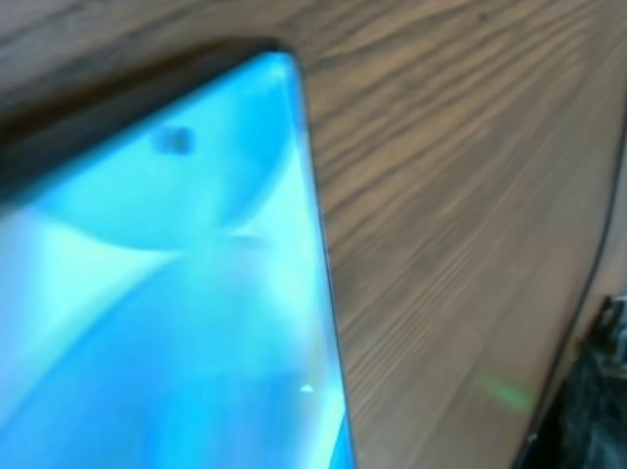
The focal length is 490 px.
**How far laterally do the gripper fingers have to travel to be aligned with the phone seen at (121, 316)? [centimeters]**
left: 3.8

